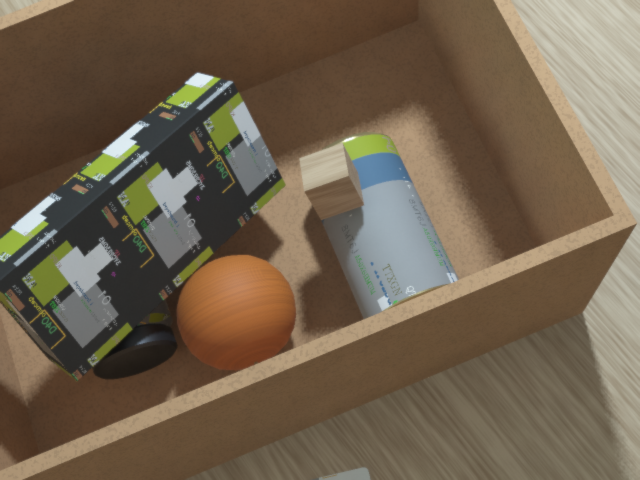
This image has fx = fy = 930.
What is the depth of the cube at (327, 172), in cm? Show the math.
Real size ~ 4.0 cm
Opposite edges: (320, 151), (341, 212)
Size in pixels = sqrt((341 - 320)**2 + (212 - 151)**2) = 65 px
Depth = focal length * real size / size in pixels = 930 * 4.0 / 65 = 57.2 cm
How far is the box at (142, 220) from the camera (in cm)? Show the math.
Real size ~ 18.8 cm
Opposite edges: (19, 325), (254, 125)
Size in pixels = sqrt((254 - 19)**2 + (325 - 125)**2) = 309 px
Depth = focal length * real size / size in pixels = 930 * 18.8 / 309 = 56.6 cm
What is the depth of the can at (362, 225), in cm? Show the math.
Real size ~ 6.3 cm
Opposite edges: (330, 239), (420, 200)
Size in pixels = sqrt((420 - 330)**2 + (239 - 200)**2) = 98 px
Depth = focal length * real size / size in pixels = 930 * 6.3 / 98 = 59.8 cm
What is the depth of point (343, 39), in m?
0.69
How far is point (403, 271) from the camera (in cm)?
57.4
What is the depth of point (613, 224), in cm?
46.5
